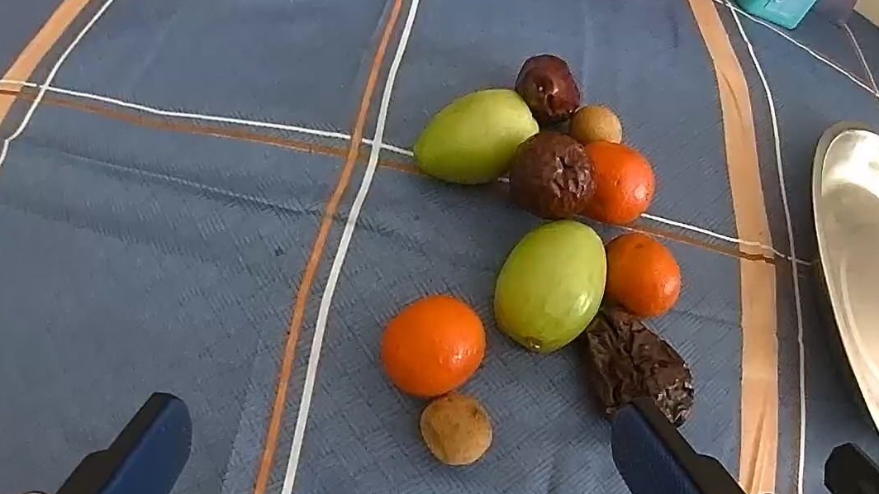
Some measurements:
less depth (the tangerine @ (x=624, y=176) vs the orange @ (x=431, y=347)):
orange
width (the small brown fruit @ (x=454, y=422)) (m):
0.02
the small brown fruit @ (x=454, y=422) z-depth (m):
0.16
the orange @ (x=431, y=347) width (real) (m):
0.04
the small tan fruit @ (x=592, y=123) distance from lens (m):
0.22
